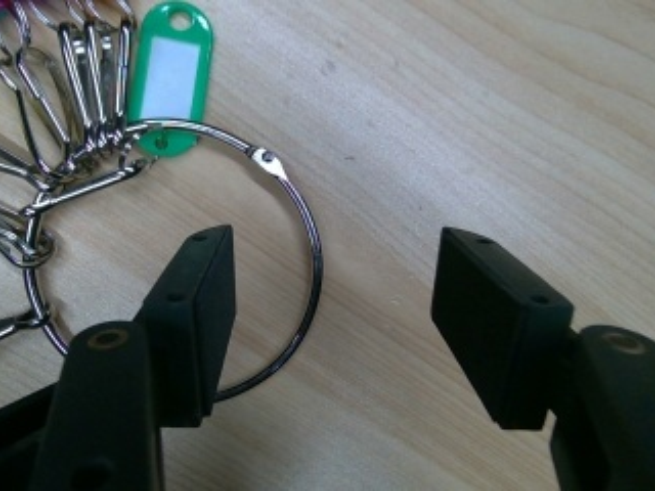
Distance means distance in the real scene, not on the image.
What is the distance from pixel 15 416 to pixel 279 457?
9.7 cm

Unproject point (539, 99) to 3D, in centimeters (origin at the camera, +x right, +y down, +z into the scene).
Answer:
(7.3, -5.1, 15.8)

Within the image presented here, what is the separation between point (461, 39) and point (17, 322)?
0.542ft

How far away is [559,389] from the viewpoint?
0.243 feet

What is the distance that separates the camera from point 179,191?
5.28 inches

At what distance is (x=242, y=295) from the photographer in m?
0.138

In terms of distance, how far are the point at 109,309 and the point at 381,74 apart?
11.4 centimetres

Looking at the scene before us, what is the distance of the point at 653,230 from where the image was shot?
0.552ft

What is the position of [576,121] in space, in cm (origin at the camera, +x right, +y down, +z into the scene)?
(8.7, -4.4, 16.1)

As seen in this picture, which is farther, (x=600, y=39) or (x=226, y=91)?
(x=600, y=39)

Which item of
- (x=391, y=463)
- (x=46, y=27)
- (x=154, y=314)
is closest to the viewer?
(x=154, y=314)

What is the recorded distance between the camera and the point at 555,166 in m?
0.160

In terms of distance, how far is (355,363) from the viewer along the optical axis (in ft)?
0.478

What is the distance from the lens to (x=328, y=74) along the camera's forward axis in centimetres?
14.3

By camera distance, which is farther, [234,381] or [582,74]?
[582,74]

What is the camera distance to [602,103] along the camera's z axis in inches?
6.44

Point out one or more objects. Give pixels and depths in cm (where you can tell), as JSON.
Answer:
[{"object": "green tag", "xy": [170, 64], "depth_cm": 13.0}, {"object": "big metal key ring", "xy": [306, 219]}]

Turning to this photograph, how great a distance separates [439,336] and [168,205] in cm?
9.8
